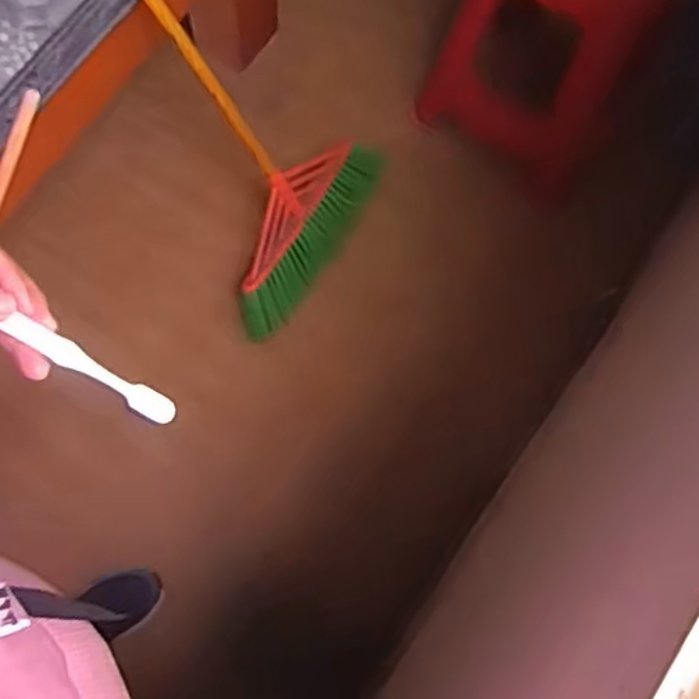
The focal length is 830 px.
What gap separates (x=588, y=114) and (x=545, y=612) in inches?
33.55

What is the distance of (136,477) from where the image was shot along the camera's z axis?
1471mm

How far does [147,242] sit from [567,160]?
0.77 metres

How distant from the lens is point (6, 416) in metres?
1.47

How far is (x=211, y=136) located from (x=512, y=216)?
570mm

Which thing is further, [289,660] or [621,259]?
[621,259]

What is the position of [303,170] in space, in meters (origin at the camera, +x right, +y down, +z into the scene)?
(-0.077, -0.297, 1.382)

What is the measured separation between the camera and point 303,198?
139.5cm

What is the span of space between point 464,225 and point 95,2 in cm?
79.0

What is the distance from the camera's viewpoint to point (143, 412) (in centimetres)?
46.2

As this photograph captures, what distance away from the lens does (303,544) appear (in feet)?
4.72

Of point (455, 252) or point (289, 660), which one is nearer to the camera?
point (289, 660)

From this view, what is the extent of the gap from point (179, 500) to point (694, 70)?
3.745 feet

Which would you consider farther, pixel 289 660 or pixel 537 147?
pixel 537 147

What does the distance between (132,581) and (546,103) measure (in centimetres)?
107.3

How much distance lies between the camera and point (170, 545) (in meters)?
1.43

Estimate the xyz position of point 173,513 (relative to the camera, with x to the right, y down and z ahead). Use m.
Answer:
(-0.314, 0.292, 1.449)

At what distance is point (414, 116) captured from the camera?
153.4 cm

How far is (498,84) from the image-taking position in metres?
1.50

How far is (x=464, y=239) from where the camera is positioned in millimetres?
1585

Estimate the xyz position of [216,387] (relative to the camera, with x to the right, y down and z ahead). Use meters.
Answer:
(-0.238, 0.067, 1.457)
